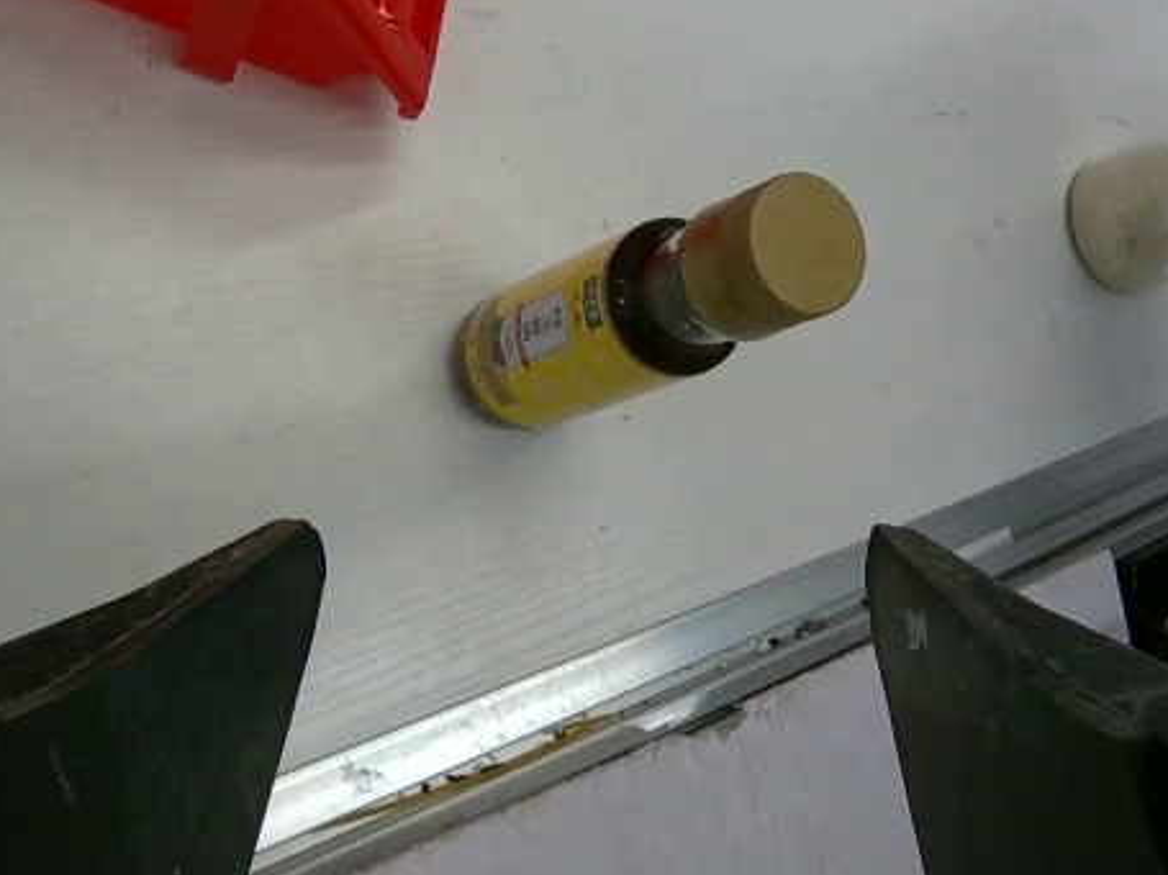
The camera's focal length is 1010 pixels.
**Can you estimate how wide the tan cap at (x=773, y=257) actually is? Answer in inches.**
1.4in or so.

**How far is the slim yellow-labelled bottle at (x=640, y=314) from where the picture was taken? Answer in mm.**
Looks like 220mm.

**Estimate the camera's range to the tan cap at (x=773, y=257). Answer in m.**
Around 0.186m.

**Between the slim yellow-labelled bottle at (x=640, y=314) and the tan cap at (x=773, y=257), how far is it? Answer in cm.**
Best guess: 4.2cm.

